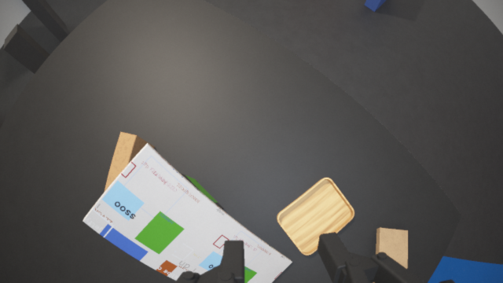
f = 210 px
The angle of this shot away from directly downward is 16 deg.
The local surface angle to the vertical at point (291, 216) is 90 deg.
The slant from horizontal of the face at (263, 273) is 37 deg.
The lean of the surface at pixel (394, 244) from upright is 71 deg.
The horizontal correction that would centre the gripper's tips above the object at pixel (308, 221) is 7 cm.
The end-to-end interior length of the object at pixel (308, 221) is 9 cm.
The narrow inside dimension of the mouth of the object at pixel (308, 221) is 7 cm.
